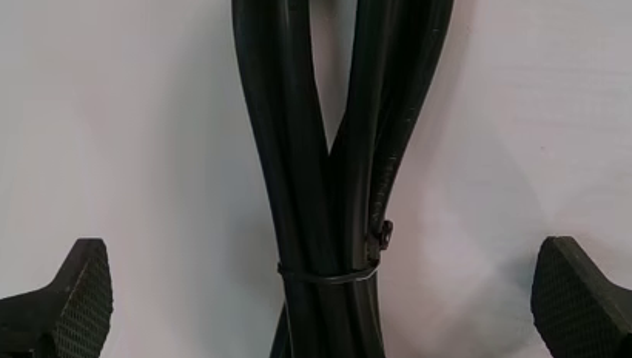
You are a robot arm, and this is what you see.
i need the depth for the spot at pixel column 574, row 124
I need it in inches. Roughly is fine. Around 6 in.
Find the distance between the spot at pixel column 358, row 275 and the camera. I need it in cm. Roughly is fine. Depth: 15 cm.
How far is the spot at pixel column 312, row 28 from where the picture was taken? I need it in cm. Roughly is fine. About 17 cm from the camera.
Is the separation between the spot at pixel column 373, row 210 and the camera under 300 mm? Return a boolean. true
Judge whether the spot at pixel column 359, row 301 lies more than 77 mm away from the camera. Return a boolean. true
